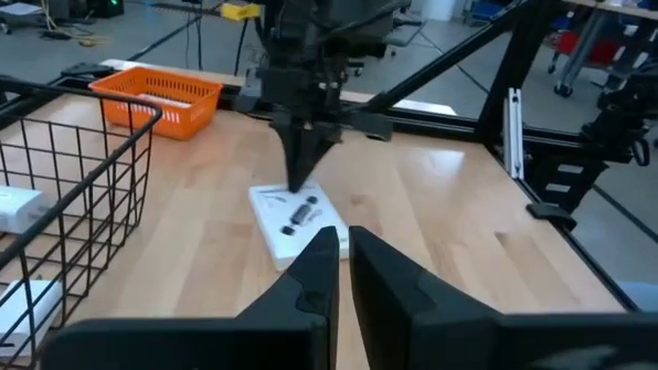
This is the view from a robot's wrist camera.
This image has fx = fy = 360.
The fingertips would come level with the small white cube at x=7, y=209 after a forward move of eighteen centimetres.
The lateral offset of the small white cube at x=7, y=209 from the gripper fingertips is twenty-seven centimetres to the left.
